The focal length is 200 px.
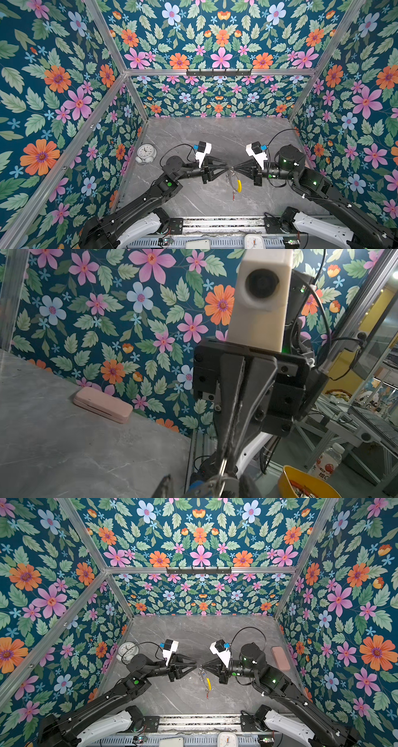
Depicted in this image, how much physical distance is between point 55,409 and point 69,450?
146 millimetres

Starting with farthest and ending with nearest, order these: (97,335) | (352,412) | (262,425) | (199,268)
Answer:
1. (97,335)
2. (199,268)
3. (352,412)
4. (262,425)

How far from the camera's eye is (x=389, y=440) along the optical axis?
0.463 meters

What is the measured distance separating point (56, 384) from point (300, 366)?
28.52 inches

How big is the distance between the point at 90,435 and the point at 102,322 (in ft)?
1.153

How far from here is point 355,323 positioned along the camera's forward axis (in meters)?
0.624

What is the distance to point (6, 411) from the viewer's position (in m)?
0.496

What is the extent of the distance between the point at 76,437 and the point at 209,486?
525 millimetres

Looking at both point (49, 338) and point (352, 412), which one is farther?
point (49, 338)

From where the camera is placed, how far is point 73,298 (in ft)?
2.236

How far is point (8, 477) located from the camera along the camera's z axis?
15.13 inches

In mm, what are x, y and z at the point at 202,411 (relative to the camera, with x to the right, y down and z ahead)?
(14, 138, 778)

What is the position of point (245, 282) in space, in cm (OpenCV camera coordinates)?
(3.2, -5.8, 13.6)

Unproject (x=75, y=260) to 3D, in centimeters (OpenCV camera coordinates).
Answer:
(-38.6, -33.3, 64.6)

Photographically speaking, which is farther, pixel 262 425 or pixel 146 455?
pixel 146 455

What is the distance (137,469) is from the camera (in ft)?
1.710

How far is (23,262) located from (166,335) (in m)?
0.479

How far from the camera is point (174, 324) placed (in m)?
0.686

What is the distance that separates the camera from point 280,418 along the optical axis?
0.588ft

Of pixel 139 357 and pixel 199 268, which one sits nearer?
pixel 199 268

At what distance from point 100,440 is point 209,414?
379 mm

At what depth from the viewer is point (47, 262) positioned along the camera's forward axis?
2.144 ft

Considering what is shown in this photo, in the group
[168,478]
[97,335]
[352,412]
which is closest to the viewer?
[168,478]
